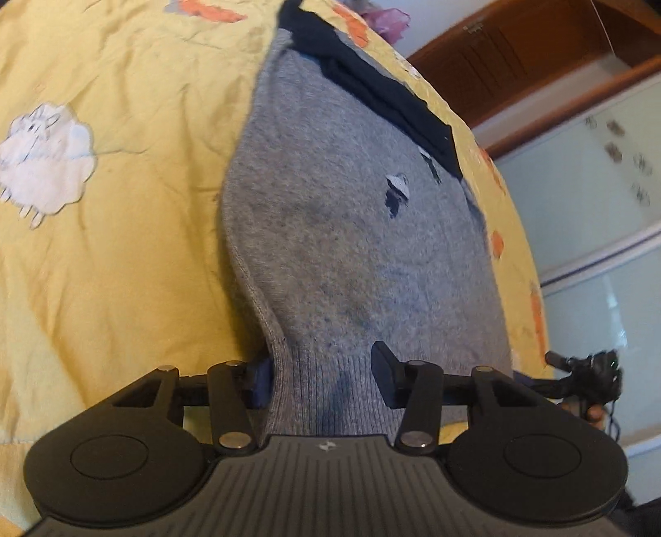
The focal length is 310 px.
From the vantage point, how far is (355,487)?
0.046 meters

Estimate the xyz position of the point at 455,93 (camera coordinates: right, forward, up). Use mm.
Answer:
(1074, 2095, 1505)

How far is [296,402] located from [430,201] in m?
0.300

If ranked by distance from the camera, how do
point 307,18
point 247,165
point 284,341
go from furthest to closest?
1. point 307,18
2. point 247,165
3. point 284,341

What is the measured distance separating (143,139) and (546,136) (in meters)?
1.759

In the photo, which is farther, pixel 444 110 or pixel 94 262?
pixel 444 110

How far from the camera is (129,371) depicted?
101mm

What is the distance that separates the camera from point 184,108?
0.157 meters

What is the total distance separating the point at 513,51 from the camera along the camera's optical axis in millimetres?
1601

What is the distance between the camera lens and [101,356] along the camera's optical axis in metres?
0.095

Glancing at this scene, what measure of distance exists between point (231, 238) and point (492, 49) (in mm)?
2638

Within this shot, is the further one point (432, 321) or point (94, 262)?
point (432, 321)

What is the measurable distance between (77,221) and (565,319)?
4.237 feet

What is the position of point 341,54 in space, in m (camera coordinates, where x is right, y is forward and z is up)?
(0.018, 0.303, 0.264)

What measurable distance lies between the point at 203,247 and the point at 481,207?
54.5 cm

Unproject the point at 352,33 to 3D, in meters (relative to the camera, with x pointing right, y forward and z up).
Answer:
(0.048, 0.441, 0.444)

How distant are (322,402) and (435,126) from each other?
0.485 m

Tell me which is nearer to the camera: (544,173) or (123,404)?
(123,404)

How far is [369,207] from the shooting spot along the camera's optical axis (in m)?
0.255

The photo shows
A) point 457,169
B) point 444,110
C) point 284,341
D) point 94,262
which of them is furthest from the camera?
point 444,110

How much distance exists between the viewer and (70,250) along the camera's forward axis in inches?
3.83

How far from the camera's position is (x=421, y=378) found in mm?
91

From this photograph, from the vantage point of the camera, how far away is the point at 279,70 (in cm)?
23.9
